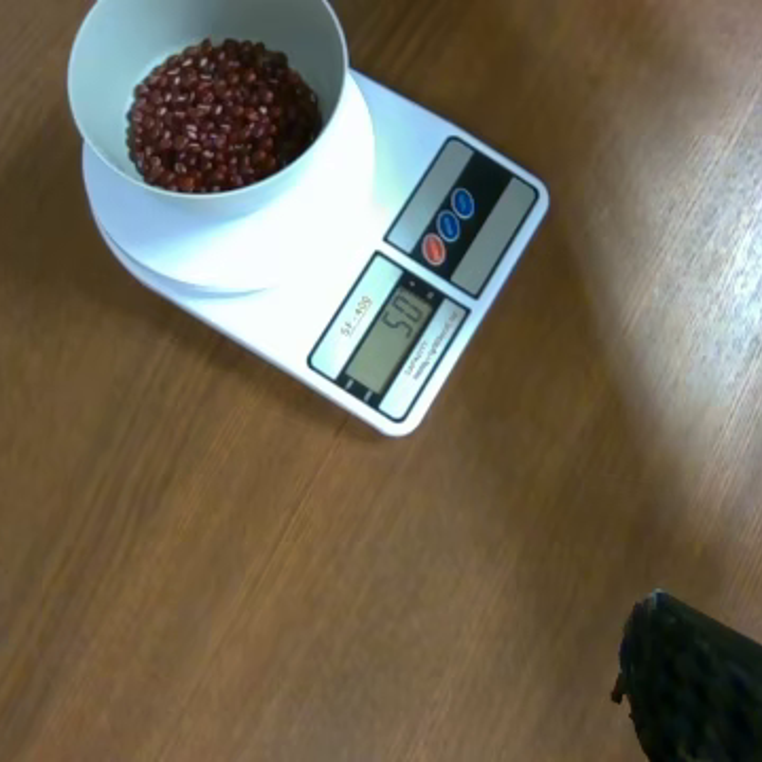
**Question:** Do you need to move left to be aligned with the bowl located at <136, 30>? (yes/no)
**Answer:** yes

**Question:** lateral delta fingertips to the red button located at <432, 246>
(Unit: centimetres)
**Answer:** right 5.9 centimetres

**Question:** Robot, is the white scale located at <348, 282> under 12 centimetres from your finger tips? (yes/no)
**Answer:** no

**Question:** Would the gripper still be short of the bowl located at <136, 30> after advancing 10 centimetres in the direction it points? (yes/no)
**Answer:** yes

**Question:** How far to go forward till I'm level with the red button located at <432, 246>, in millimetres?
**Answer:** about 267 millimetres

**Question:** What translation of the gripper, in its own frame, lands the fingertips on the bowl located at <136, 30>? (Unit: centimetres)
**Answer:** left 8.3 centimetres, up 7.9 centimetres, forward 28.8 centimetres

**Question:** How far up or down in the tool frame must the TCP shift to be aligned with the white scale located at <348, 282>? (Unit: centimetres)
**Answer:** down 3.2 centimetres

